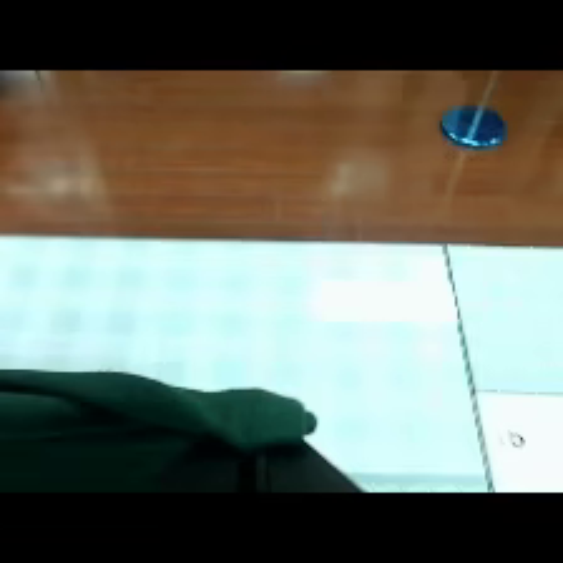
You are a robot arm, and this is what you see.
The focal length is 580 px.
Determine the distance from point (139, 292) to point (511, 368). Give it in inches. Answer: That's roughly 20.8 inches.
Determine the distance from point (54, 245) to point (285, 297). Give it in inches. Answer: That's roughly 14.4 inches.
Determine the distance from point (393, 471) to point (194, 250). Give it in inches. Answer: That's roughly 17.0 inches.
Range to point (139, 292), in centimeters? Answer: Approximately 84.0 centimeters.
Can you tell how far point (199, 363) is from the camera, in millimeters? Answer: 776 millimeters.
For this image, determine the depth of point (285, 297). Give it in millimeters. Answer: Roughly 841 millimeters from the viewpoint.
